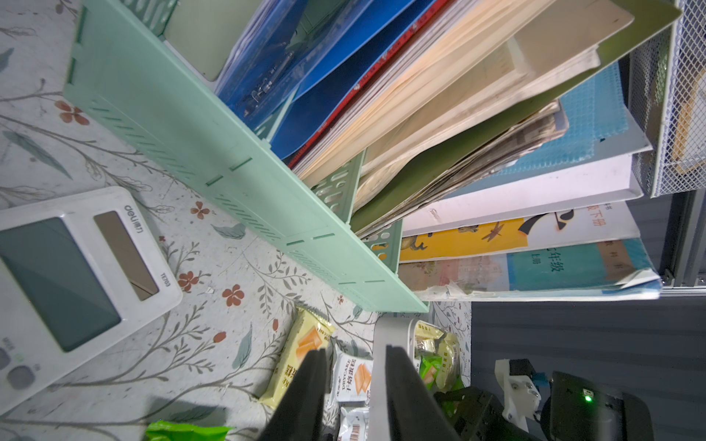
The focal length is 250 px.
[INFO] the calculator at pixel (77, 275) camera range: 12.6cm
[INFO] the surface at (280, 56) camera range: 14.3cm
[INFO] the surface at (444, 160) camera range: 18.3cm
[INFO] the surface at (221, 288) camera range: 19.5cm
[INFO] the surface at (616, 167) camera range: 19.1cm
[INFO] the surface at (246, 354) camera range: 20.1cm
